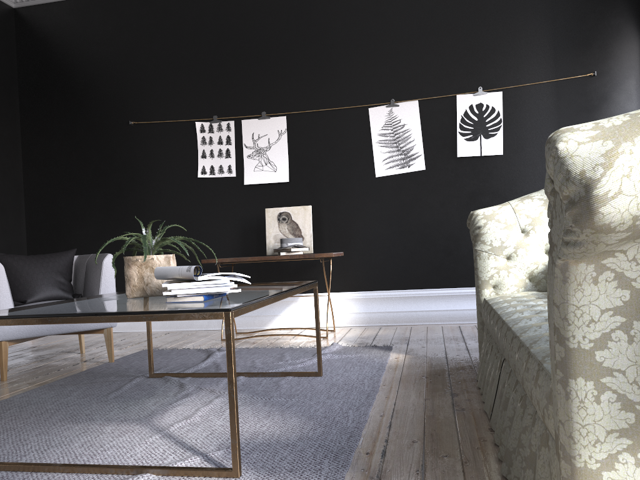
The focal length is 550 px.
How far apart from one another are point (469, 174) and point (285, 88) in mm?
1947

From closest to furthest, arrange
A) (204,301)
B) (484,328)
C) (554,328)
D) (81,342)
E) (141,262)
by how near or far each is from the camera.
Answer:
1. (554,328)
2. (204,301)
3. (141,262)
4. (484,328)
5. (81,342)

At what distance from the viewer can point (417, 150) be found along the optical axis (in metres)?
5.16

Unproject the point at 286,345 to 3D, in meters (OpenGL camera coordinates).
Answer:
(-0.27, -0.75, -4.41)

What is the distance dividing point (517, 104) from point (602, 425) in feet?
14.5

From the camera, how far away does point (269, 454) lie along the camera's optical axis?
6.65ft

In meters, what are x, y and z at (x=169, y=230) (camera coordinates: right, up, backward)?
(-1.53, 0.21, -5.66)

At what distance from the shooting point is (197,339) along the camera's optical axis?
4.99 m

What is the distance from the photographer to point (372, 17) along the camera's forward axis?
523 cm

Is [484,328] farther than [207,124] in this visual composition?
No

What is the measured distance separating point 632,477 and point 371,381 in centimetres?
202

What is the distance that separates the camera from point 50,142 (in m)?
5.91

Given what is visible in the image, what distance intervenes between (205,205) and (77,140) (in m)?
1.60

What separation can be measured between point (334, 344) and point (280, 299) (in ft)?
5.78

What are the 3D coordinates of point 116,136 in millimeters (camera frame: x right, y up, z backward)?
(-2115, 1190, -5760)

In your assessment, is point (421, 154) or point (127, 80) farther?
point (127, 80)

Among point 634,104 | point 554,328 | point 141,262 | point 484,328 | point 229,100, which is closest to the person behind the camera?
point 554,328

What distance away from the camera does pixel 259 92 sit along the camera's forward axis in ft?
17.9

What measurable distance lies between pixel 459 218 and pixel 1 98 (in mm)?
4793

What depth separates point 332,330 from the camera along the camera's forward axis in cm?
499

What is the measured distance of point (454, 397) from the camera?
2.66m

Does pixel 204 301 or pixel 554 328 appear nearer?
pixel 554 328

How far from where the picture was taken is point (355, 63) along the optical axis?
5.27 m
